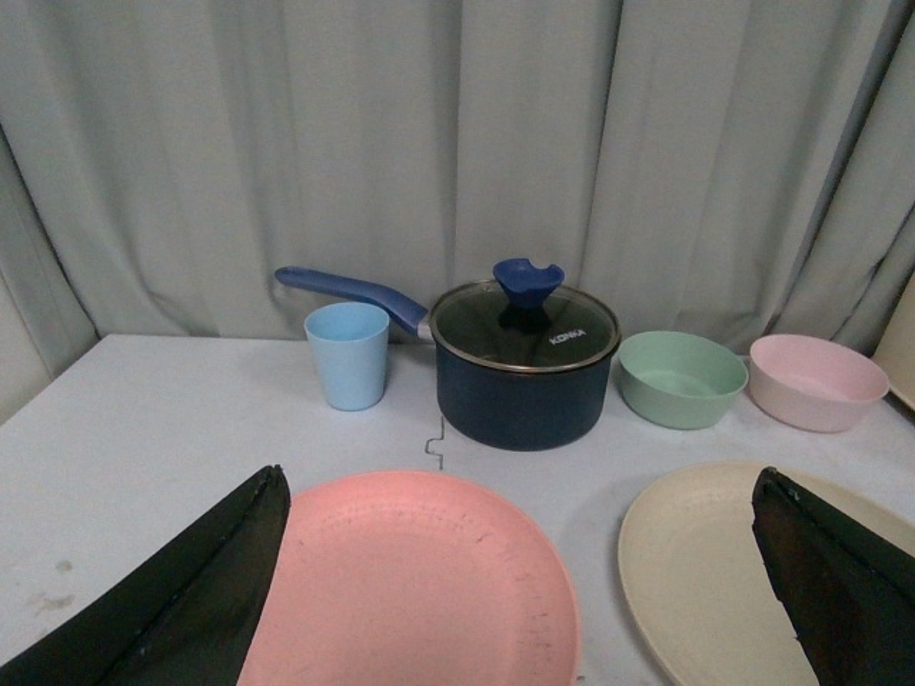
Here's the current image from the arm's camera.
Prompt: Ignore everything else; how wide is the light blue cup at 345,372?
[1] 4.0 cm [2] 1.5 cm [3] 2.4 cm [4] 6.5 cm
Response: [4]

